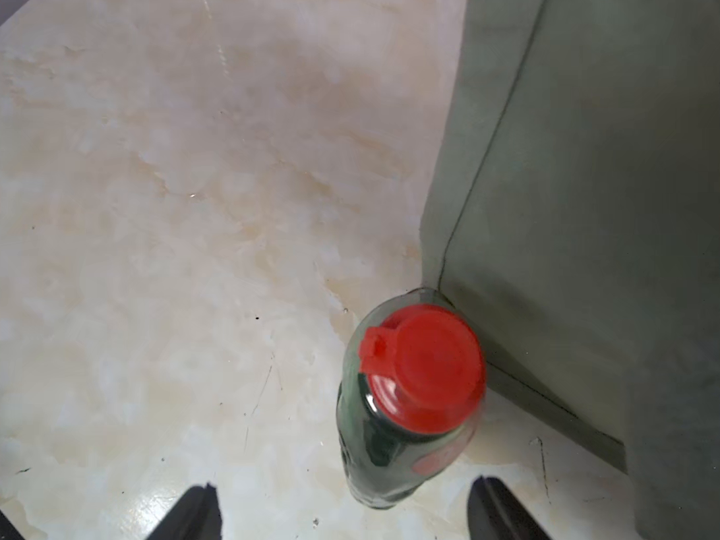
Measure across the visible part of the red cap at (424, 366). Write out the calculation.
Physical size ≈ 2.9 cm
Endpoints: (397, 310), (454, 428)
Apparent size = √((454 − 397)² + (428 − 310)²) = 131 px
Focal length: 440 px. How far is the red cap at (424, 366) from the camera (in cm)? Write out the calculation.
Depth = focal length × physical size / apparent size = 440 × 2.9 / 131 = 9.7 cm
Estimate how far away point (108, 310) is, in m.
0.33
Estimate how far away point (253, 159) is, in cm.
35.9
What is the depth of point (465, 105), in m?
0.11
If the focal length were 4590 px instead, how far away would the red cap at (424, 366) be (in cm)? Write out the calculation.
Depth = focal length × physical size / apparent size = 4590 × 2.9 / 131 = 101.6 cm
